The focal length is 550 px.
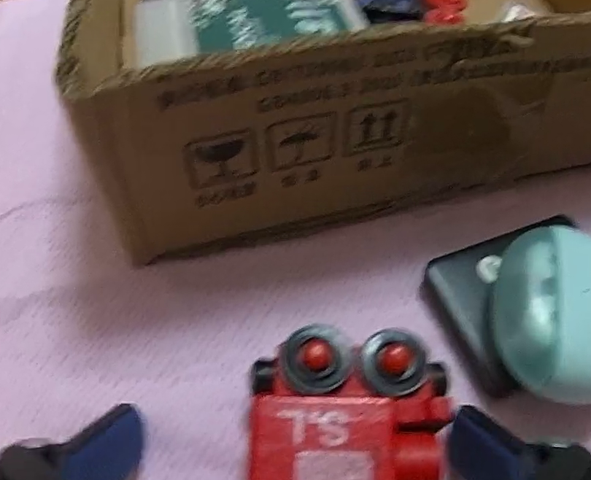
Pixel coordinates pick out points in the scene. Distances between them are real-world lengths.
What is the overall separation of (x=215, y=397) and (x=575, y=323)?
0.108 metres

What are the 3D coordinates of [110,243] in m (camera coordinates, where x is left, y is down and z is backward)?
(0.068, 0.001, -0.193)

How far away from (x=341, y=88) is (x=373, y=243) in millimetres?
64

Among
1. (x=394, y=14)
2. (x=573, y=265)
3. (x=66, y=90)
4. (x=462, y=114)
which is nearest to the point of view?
(x=66, y=90)

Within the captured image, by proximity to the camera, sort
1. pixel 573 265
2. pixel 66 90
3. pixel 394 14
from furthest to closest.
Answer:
1. pixel 394 14
2. pixel 573 265
3. pixel 66 90

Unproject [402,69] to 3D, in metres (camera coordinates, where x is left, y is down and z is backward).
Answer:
(-0.031, -0.049, -0.150)

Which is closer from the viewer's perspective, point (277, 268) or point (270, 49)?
point (270, 49)

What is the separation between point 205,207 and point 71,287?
0.058 m

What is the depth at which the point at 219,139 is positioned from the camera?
0.500 ft

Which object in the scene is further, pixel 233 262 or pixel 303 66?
pixel 233 262

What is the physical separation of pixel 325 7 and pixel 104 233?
11.7 cm

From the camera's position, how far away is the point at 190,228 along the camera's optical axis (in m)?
0.177

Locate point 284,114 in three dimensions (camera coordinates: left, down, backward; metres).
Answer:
(0.003, -0.036, -0.152)

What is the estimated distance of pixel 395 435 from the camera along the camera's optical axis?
0.403 ft

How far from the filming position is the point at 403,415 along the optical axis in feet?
0.406

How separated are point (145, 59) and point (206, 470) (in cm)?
12.9

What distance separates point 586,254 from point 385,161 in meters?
0.073

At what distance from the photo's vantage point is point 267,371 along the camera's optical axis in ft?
0.466

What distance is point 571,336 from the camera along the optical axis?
13.5 cm

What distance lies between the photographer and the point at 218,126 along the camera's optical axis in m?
0.148

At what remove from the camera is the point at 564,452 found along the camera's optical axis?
0.089m

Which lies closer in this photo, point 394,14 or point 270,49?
point 270,49

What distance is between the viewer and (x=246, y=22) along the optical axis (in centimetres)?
18.1
